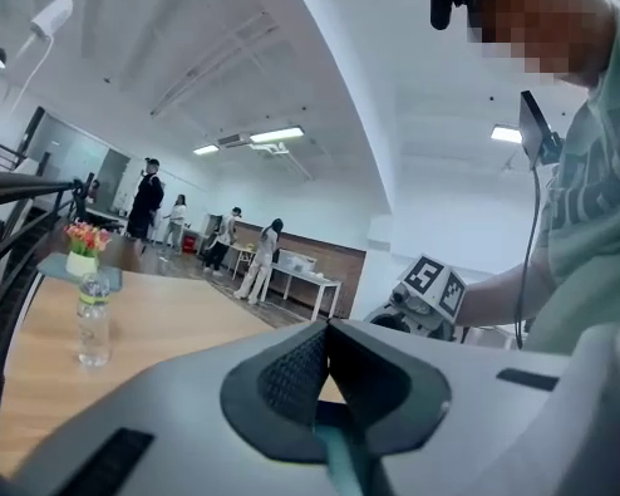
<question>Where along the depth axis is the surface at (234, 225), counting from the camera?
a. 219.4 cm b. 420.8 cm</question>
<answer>b</answer>
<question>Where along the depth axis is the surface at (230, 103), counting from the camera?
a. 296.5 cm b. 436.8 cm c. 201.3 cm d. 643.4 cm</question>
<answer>a</answer>
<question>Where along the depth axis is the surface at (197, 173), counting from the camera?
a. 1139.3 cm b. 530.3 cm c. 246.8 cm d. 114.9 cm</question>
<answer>b</answer>
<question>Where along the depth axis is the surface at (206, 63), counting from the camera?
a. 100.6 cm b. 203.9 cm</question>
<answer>b</answer>
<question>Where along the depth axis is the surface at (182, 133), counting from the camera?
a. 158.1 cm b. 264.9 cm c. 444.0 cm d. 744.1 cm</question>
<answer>c</answer>
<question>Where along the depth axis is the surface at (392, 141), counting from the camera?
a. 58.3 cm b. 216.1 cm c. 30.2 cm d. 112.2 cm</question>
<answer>b</answer>
